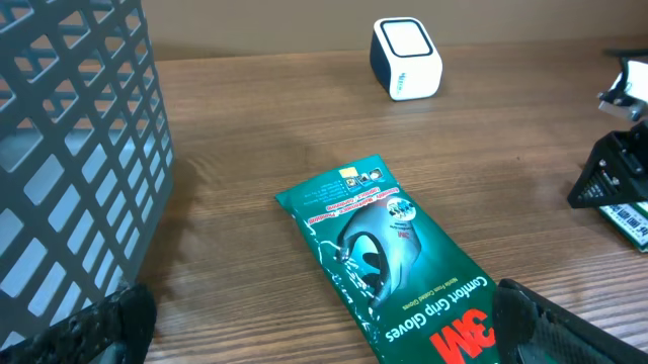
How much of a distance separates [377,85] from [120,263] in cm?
45.8

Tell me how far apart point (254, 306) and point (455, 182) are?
276mm

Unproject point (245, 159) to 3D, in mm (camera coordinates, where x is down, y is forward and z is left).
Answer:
(-30, 419, 102)

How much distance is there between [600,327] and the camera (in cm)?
28.9

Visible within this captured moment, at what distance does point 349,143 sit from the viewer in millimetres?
450

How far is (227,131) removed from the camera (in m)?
0.46

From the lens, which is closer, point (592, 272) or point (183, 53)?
point (592, 272)

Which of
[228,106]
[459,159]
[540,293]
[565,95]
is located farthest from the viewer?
[565,95]

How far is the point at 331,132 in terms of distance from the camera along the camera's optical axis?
46.4cm

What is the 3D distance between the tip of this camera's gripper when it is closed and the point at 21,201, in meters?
0.15

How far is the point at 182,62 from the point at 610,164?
2.059ft

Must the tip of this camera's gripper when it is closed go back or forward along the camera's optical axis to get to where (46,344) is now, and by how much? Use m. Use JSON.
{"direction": "back", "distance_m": 0.035}

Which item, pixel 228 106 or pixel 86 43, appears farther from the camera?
pixel 228 106

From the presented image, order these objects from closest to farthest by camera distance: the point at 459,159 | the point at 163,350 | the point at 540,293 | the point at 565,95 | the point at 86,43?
the point at 86,43 < the point at 163,350 < the point at 540,293 < the point at 459,159 < the point at 565,95

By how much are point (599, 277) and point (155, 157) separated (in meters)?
0.45

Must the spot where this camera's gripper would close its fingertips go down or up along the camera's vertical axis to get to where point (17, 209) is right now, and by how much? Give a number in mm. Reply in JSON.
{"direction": "up", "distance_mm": 22}

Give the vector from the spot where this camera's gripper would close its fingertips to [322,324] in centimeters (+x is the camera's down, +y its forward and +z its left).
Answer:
(8.7, 18.5, 0.1)

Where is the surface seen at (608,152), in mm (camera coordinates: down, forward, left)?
(-29, 307, -267)

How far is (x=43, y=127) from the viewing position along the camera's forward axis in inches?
6.21

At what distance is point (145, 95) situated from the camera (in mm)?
269

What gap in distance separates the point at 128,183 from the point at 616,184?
43.4cm

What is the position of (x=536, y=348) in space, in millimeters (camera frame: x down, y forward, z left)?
(38, 75, -48)

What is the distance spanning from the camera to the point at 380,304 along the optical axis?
27.8cm

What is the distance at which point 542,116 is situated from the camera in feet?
1.70

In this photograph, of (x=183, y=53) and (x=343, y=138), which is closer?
(x=343, y=138)

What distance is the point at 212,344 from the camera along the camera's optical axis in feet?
0.87

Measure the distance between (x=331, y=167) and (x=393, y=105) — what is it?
6.93 inches
